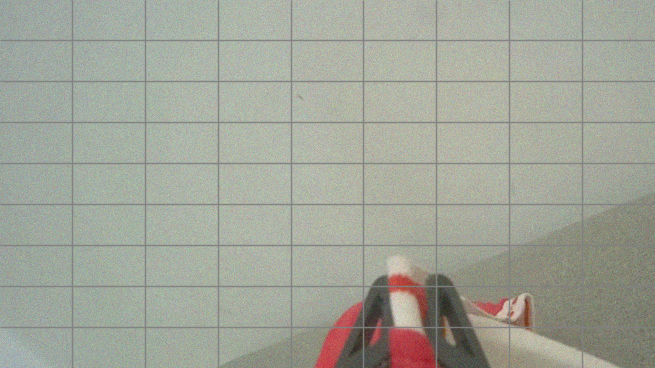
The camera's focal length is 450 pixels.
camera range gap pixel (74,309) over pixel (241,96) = 34.9 cm
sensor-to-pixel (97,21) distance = 67.7 cm
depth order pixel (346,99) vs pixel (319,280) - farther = pixel (319,280)
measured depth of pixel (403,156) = 58.8 cm
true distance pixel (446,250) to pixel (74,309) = 77.8 cm
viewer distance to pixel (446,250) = 62.4 cm
